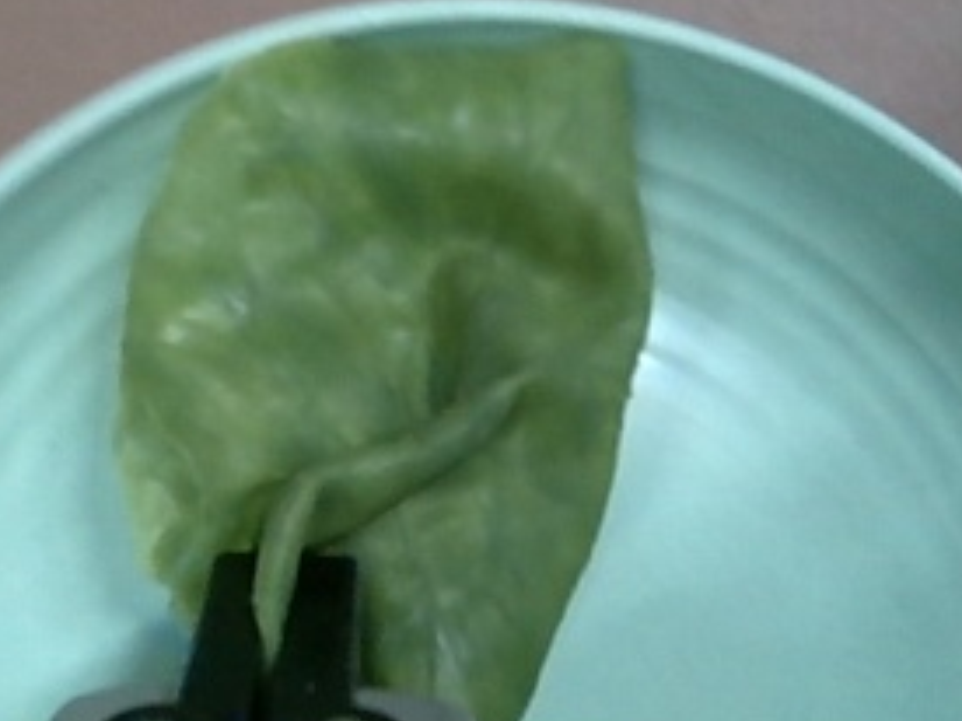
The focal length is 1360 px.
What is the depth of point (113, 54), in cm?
20.3
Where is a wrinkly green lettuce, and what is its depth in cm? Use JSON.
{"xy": [393, 271], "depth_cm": 17.8}
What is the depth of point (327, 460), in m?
0.17
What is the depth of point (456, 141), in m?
0.18
